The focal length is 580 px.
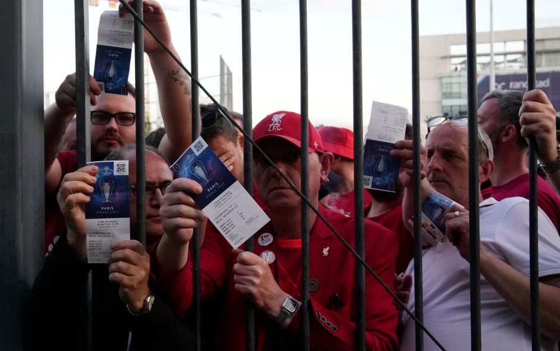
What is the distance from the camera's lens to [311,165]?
214 centimetres

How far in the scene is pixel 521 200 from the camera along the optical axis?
7.05ft

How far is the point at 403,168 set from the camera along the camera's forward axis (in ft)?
6.83

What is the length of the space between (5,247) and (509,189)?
2.52 meters

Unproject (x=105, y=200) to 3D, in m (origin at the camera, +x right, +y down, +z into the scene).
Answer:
(-0.46, 0.07, 1.56)

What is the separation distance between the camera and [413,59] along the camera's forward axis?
159 cm

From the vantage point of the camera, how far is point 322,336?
64.7 inches

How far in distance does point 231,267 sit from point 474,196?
814mm

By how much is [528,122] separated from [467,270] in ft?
2.17

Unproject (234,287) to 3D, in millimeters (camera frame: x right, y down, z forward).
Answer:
(-129, 320, 1667)

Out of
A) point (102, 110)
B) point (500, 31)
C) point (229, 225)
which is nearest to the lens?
point (229, 225)

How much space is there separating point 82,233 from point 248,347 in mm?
558

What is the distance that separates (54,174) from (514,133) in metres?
2.38

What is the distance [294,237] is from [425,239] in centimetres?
58

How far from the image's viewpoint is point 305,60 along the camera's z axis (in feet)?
5.17

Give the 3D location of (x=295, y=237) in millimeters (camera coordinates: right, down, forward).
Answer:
(56, 221, 2072)

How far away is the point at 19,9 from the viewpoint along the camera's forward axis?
5.11ft

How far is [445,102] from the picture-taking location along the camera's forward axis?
51.7 metres

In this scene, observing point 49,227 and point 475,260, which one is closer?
point 475,260

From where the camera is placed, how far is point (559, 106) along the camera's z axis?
126ft

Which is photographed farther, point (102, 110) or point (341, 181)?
point (341, 181)

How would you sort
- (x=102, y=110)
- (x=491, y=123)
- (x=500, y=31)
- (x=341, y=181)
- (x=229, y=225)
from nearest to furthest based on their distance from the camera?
1. (x=229, y=225)
2. (x=102, y=110)
3. (x=491, y=123)
4. (x=341, y=181)
5. (x=500, y=31)

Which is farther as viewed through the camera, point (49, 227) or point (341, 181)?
point (341, 181)
